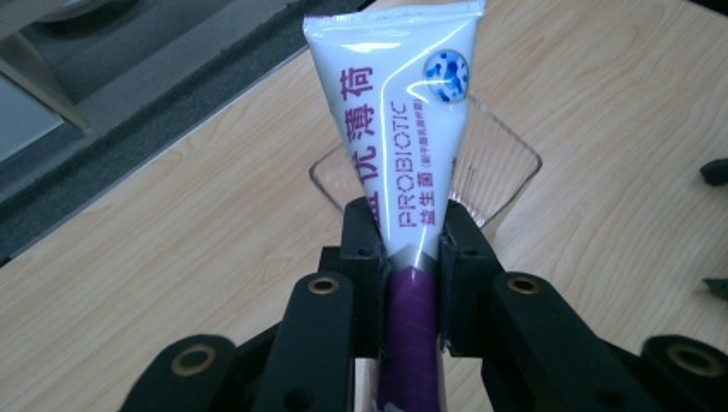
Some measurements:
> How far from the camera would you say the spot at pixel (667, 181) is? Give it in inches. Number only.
12.2
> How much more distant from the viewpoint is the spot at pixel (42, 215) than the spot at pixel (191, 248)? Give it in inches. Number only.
30.1
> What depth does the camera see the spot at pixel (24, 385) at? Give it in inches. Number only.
11.9
